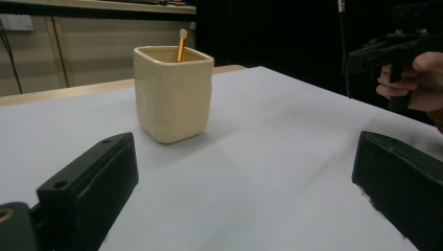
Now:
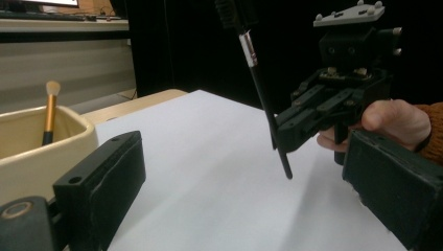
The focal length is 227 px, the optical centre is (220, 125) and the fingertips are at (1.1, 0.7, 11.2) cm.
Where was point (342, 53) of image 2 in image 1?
[408, 17]
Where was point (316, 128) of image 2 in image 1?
[375, 61]
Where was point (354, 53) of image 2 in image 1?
[417, 16]
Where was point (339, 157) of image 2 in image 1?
[394, 102]
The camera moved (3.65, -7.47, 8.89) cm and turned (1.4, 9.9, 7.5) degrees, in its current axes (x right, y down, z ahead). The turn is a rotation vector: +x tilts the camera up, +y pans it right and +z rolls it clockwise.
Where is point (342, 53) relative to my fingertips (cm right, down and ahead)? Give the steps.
Same point in image 1: (408, 17)
Lens distortion: small
Corrected for the turn = (408, 17) rotated by (-1.4, -9.9, -7.5) degrees = (335, 17)
Disparity in y = 17 - 53 = -36 px
Pixels from centre = 17 - 125 = -108 px
Depth = (focal length · move down - pixels from centre · move ahead) / disparity = (227 · (-7.47) - (-108) · 8.89) / (-36) = (-1695.69 - (-960.12)) / (-36) = -735.57 / (-36) = 20.4 cm
Right of the camera = (x - centre x) · depth / focal length = (342 - 220) · 20.4 / 227 = 11.0 cm
Down from the camera = (y - centre y) · depth / focal length = (53 - 125) · 20.4 / 227 = -6.5 cm
From the fingertips = (right, down, depth) - fingertips = (11.0, -6.5, 20.4) - (1.1, 0.7, 11.2) = (9.9, -7.2, 9.2) cm
Is that point where the fingertips would close? no
